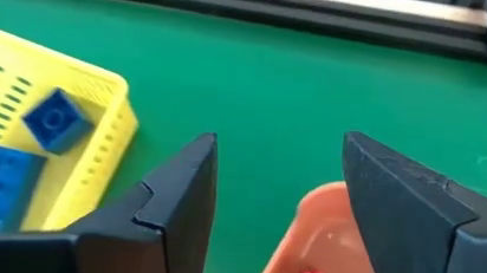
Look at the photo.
1. To grab the blue block seen at (57, 121), should the gripper move toward the right or left side of the image?
A. right
B. left
B. left
2. Suppose the blue block seen at (57, 121) moved straight down the image without any sideways drift. Would it end up in the left half of the frame?
A. no
B. yes
B. yes
